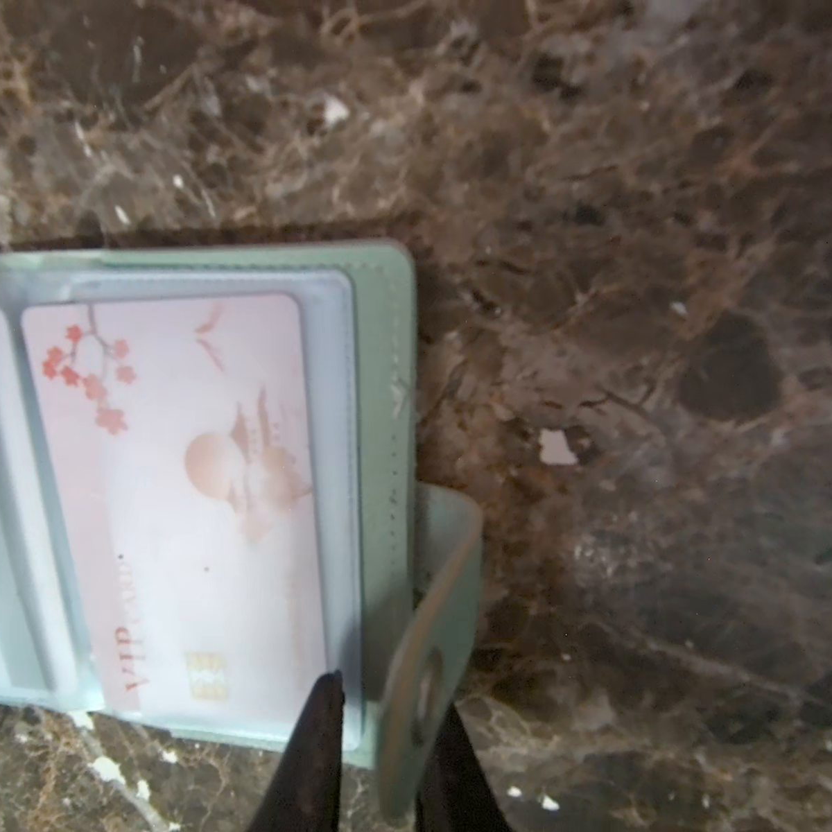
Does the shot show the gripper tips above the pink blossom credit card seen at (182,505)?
no
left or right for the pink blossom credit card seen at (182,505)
left
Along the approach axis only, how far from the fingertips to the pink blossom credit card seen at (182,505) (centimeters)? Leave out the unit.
1.7
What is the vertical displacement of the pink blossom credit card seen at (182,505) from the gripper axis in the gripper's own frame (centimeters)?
up: 3.3
